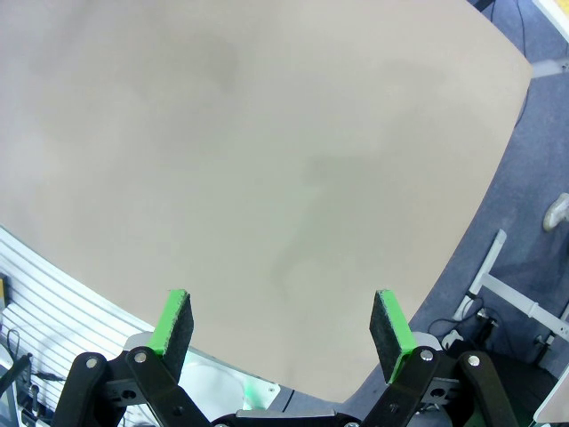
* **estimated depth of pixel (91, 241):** 13.7 inches.
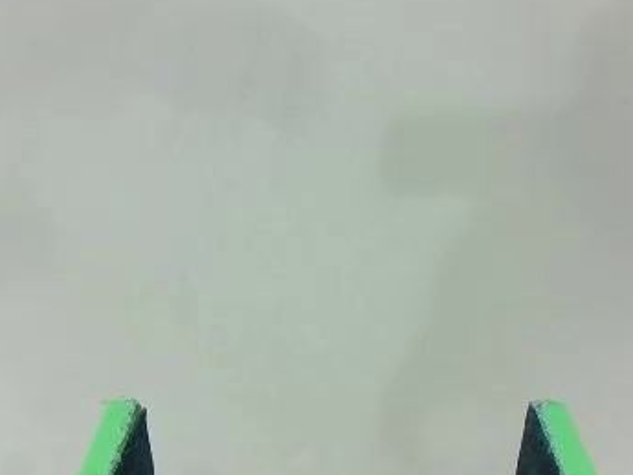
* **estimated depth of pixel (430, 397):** 11.5 inches.
